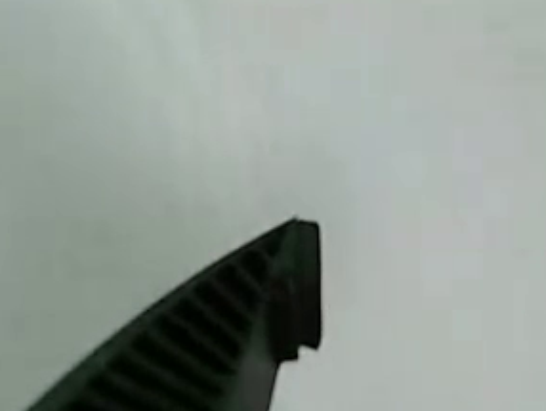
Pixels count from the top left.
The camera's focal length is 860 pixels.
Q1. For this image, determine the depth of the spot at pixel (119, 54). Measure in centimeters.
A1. The spot at pixel (119, 54) sits about 27.9 cm away.

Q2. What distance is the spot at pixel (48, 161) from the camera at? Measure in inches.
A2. 11.2 in, roughly.

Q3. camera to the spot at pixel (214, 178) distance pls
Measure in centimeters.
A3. 26.1 cm from the camera.

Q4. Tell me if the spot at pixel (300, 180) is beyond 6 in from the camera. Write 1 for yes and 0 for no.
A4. 1

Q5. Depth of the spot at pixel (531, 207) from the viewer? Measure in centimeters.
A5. The depth is 22.5 cm.

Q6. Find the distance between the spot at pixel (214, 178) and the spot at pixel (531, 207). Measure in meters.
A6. Close to 0.094 m.

